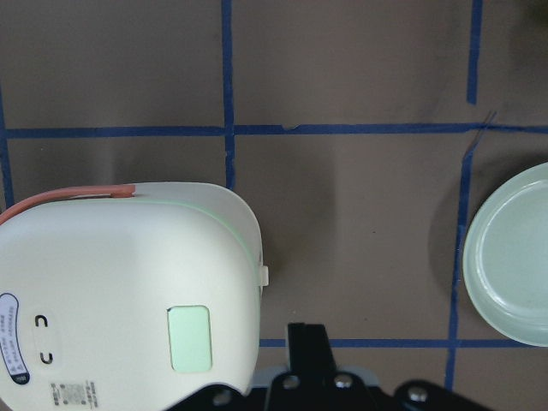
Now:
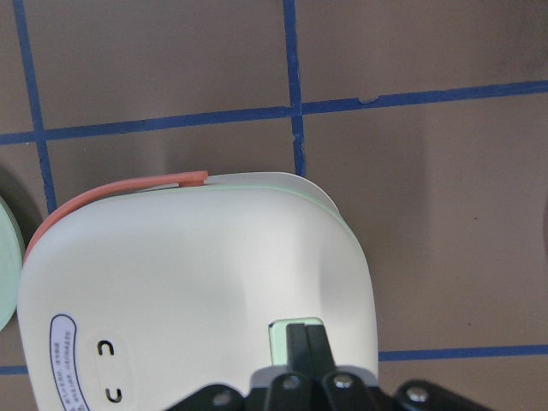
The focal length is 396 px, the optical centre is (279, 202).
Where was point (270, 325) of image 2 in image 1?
[168, 310]
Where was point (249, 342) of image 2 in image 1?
[152, 322]
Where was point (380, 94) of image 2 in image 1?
[300, 123]
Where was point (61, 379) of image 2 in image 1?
[4, 344]
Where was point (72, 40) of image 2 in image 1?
[35, 52]
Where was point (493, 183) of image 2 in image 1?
[388, 204]
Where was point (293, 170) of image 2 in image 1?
[223, 181]
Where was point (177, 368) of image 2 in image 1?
[96, 339]
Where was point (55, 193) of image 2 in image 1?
[12, 185]
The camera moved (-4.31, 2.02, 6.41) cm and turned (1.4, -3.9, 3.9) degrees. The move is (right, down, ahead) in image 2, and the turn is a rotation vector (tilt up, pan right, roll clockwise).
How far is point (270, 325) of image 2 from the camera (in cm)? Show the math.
Match in image 1: (168, 310)
Lens distortion: small
Corrected for the turn = (168, 310) rotated by (-1.4, 3.9, -3.9) degrees = (204, 325)
Disparity in x = 204 - 270 = -66 px
Pixels from centre = 204 - 279 = -75 px
Depth = (focal length * move right - pixels from centre * move ahead) / disparity = (396 * (-4.31) - (-75) * 6.41) / (-66) = (-1706.76 - (-480.75)) / (-66) = -1226.01 / (-66) = 18.6 cm
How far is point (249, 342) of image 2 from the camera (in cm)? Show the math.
Match in image 1: (152, 322)
Lens distortion: small
Corrected for the turn = (152, 322) rotated by (-1.4, 3.9, -3.9) degrees = (189, 338)
Disparity in x = 189 - 249 = -60 px
Pixels from centre = 189 - 279 = -90 px
Depth = (focal length * move right - pixels from centre * move ahead) / disparity = (396 * (-4.31) - (-90) * 6.41) / (-60) = (-1706.76 - (-576.9)) / (-60) = -1129.86 / (-60) = 18.8 cm
